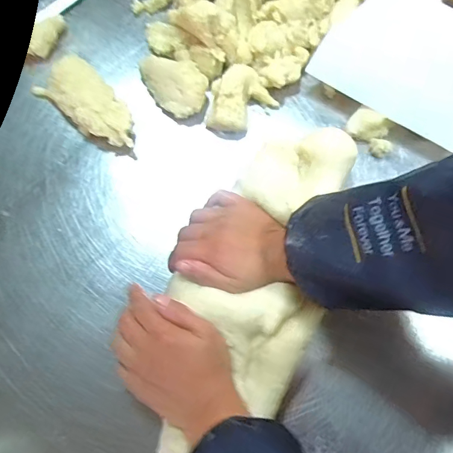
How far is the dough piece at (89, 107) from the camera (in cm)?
49.4
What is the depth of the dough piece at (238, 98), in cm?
49.6
